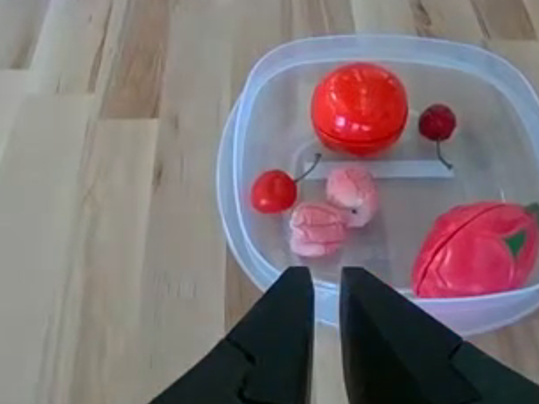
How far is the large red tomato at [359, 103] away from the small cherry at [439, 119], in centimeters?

6.1 centimeters.

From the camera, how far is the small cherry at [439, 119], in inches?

13.3 inches.

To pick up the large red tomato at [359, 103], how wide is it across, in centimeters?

5.2 centimeters.

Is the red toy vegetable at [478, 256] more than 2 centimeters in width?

Yes.

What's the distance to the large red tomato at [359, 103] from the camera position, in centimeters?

30.5 centimeters.

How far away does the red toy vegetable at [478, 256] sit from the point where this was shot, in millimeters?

266 millimeters.

